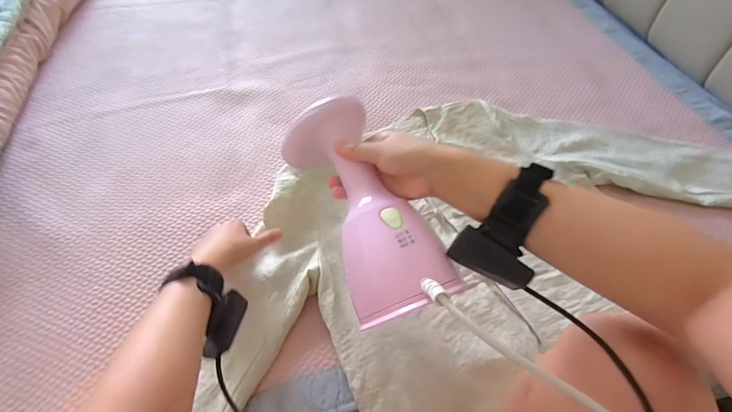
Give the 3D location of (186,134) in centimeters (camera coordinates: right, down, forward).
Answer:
(-33.2, -13.3, 69.9)

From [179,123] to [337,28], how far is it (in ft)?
1.41

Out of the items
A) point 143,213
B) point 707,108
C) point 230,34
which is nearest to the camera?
point 143,213

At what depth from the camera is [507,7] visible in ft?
2.94

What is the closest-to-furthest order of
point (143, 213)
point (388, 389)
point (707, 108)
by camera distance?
1. point (388, 389)
2. point (143, 213)
3. point (707, 108)

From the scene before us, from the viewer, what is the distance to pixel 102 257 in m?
0.55

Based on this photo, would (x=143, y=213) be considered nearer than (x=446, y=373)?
No

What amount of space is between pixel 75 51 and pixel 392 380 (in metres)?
0.95

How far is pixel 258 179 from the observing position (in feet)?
2.10

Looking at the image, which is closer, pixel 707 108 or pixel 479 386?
pixel 479 386

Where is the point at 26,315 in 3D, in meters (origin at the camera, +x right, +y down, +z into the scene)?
(-0.454, 0.146, 0.504)

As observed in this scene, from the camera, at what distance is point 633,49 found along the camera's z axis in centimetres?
79.2

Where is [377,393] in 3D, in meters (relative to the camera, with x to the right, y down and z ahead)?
(0.013, 0.216, 0.434)

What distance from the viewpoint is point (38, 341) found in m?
0.48

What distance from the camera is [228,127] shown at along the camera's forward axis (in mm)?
707

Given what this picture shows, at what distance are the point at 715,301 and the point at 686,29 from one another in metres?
0.79

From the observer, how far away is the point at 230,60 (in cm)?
81.7

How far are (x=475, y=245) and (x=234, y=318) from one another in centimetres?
25.4

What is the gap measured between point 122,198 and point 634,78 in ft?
3.16

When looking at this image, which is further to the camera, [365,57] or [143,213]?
[365,57]

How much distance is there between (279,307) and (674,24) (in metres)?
0.95

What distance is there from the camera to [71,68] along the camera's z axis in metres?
0.80

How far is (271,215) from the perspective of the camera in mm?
549
